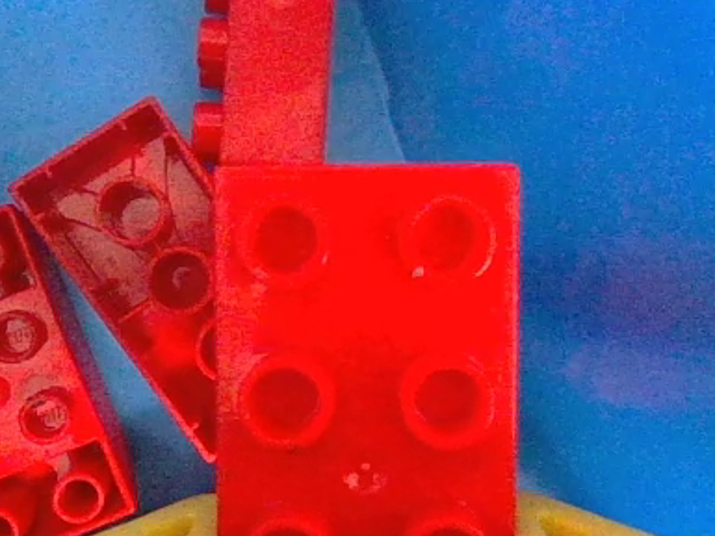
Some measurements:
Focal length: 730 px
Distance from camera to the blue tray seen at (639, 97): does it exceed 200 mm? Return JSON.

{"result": false}

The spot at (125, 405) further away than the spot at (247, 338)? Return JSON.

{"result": true}

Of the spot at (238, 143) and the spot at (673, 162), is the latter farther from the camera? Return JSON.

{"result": false}

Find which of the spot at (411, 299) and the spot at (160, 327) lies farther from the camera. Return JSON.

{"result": "spot at (160, 327)"}

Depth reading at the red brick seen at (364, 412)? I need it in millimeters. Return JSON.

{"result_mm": 73}

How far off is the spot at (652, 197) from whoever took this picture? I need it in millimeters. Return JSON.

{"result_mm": 86}

